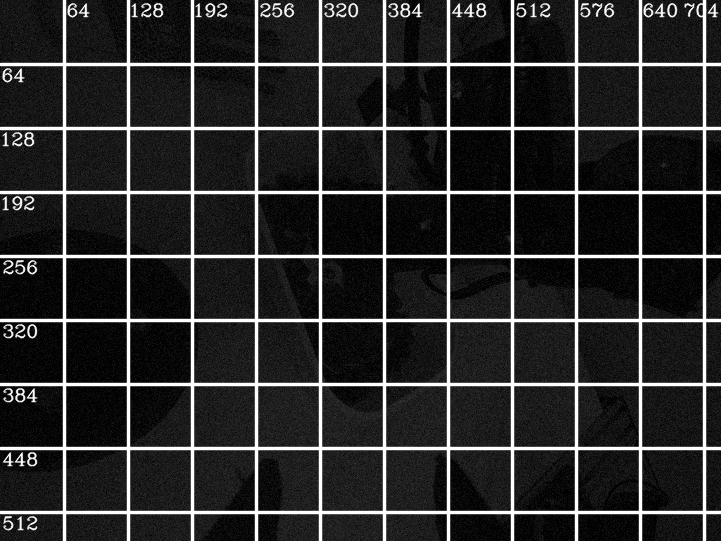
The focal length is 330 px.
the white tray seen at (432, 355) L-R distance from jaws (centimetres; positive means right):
7
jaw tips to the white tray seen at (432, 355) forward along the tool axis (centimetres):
21
